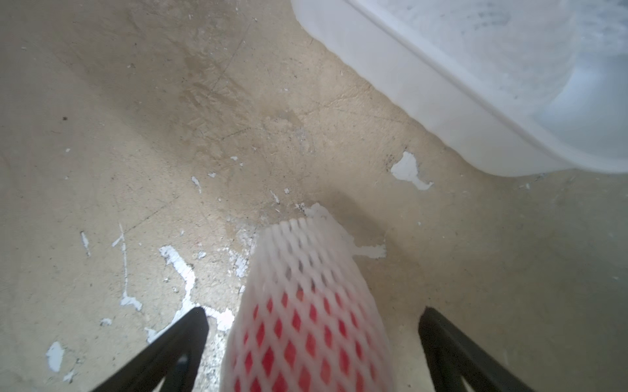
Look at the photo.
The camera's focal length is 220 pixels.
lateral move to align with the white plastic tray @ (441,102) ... right: 7.1cm
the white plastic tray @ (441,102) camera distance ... 12.4cm
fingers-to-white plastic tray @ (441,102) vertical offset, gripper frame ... up: 7.6cm
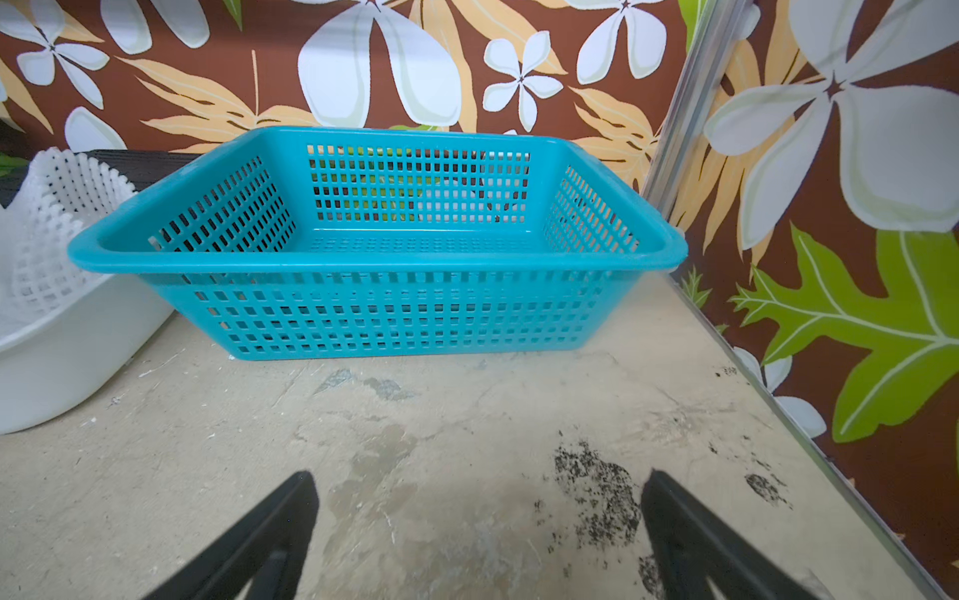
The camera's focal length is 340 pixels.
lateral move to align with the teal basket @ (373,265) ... left: 5.7cm
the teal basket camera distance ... 18.0cm
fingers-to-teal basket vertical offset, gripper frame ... up: 2.2cm
